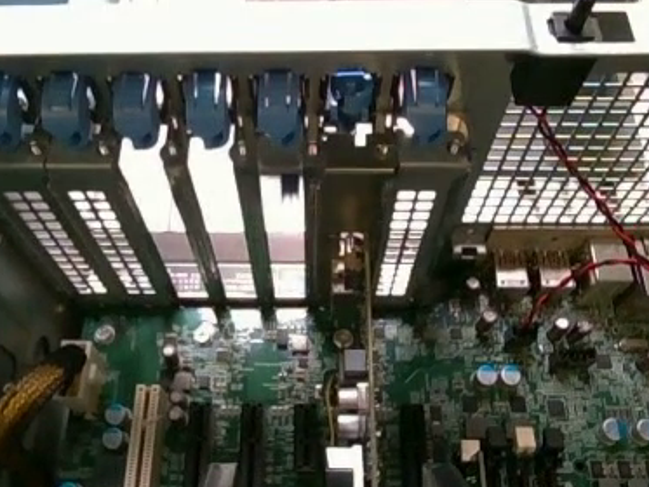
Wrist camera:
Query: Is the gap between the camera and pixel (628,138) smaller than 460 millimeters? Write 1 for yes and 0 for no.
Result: 1
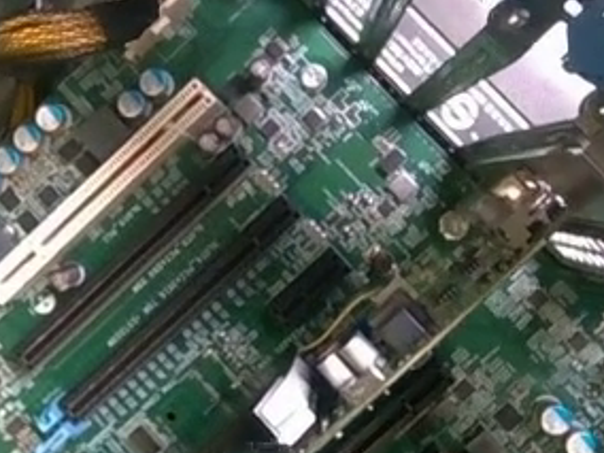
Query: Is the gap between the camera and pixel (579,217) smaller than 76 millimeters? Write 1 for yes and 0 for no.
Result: 0
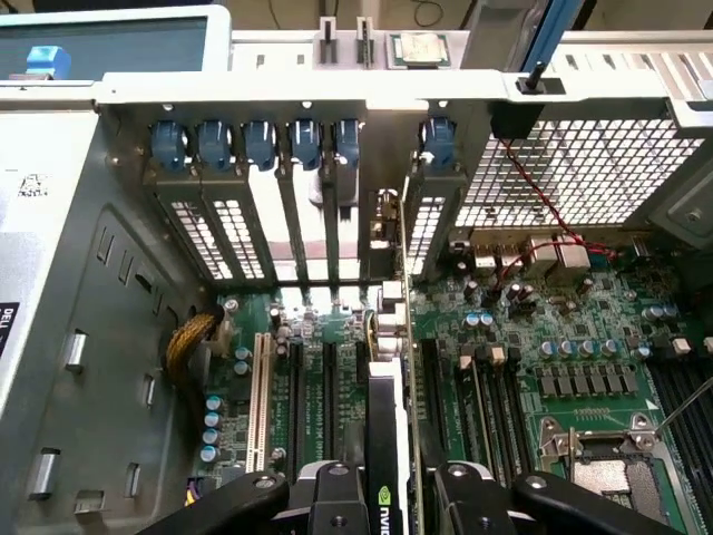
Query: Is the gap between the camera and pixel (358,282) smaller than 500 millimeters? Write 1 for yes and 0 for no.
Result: 1
